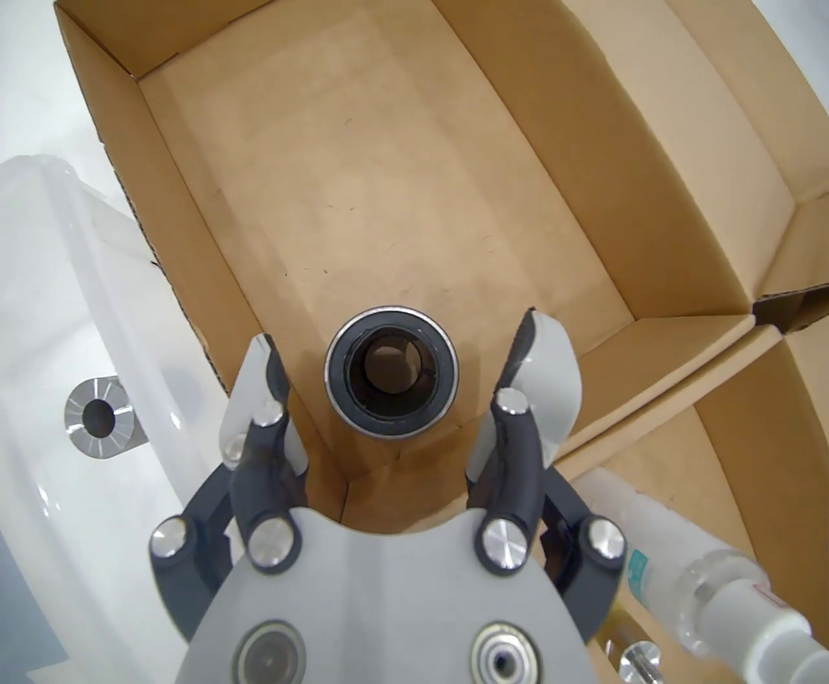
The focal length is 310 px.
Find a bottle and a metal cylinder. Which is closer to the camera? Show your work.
Bottle: at (703, 590), depth ≈ 8.6 cm
Metal cylinder: at (102, 423), depth ≈ 14.1 cm
Compare the depths: 8.6 < 14.1
Answer: bottle
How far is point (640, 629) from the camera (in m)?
0.142
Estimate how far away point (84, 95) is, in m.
0.129
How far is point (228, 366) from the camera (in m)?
0.130
